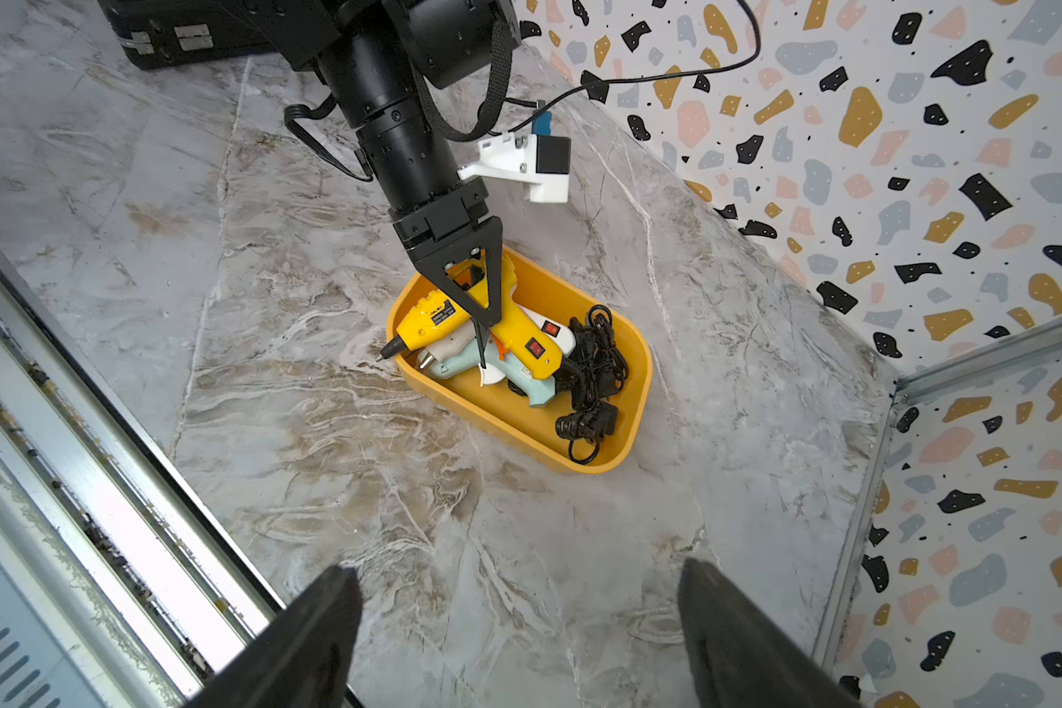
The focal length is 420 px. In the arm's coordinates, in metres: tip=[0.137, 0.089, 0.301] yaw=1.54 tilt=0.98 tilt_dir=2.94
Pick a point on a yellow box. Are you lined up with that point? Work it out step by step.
Yellow box: at (537, 291)
Going straight down, the gripper lands at: (436, 586)
Gap right in the picture ≈ 0.075 m
Gap up in the picture ≈ 0.260 m
Picture right, in the arm's axes = (cos(yaw), sin(yaw)) = (cos(1.54), sin(1.54)) = (0.031, 1.000)
Picture up, in the arm's axes = (-sin(yaw), cos(yaw)) = (-1.000, 0.031)
Move = gap right * picture right + gap up * picture up = 0.075 * (0.031, 1.000) + 0.260 * (-1.000, 0.031) = (-0.258, 0.083) m
New position = tip + move = (0.137, 0.089) + (-0.258, 0.083) = (-0.121, 0.172) m
Distance to move = sqrt((-0.258)^2 + 0.083^2) = 0.271 m
Lined up (within 0.02 m)? 0.271 >= 0.02, so no
